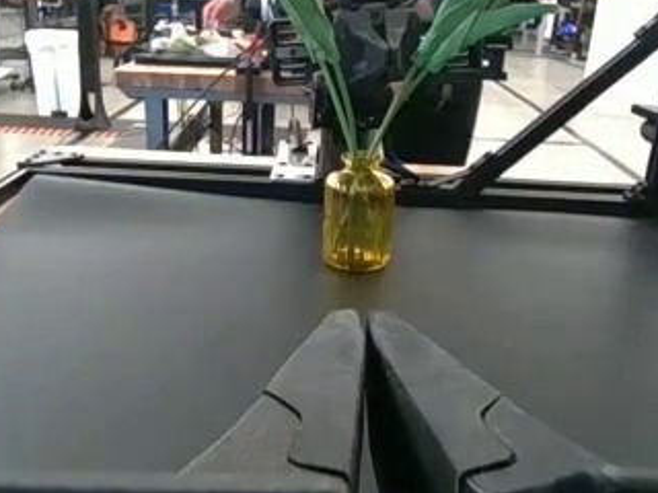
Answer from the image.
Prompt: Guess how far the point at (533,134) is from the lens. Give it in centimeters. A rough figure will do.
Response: 73 centimeters

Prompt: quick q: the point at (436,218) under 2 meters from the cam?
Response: yes

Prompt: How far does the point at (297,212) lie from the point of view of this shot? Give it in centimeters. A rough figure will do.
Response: 70 centimeters

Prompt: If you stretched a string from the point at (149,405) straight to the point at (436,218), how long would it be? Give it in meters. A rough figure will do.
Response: 0.40 meters

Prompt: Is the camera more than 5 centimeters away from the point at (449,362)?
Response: yes

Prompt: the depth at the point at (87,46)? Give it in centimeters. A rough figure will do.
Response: 415 centimeters

